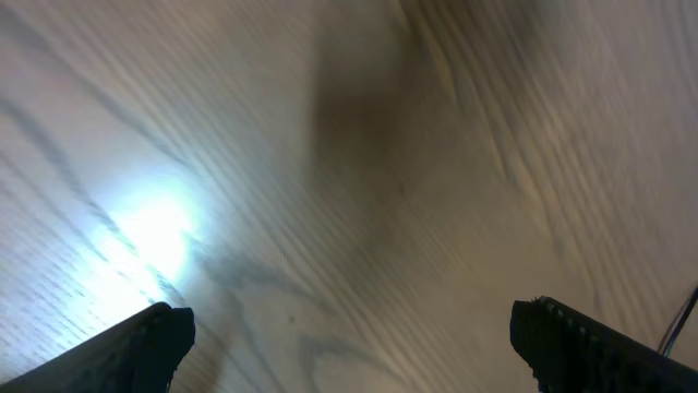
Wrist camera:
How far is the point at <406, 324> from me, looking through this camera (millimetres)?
~304 millimetres.
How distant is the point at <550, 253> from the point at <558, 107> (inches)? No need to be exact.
~5 inches.
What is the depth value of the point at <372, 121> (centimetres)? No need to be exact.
~27 centimetres.
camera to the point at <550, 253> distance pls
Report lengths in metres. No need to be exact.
~0.32 metres.
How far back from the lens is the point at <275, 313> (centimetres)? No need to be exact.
~28 centimetres.
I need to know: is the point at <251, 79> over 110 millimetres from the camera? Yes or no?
Yes.
